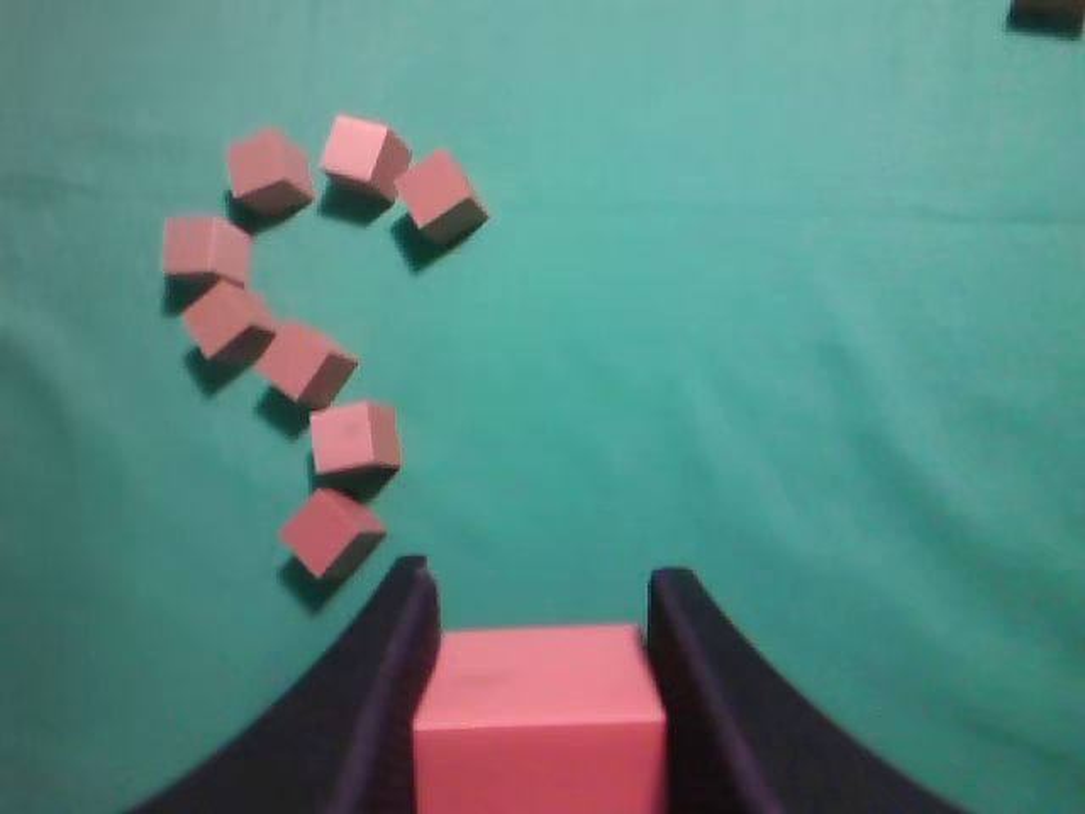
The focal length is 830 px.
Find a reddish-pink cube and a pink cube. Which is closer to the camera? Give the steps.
Reddish-pink cube: pixel (268, 165), depth ~ 42.8 cm
Pink cube: pixel (333, 533), depth ~ 37.7 cm
Depths: 37.7 < 42.8
Closer to the camera: pink cube
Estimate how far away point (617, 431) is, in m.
0.387
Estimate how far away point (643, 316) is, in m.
0.393
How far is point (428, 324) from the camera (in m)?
0.416
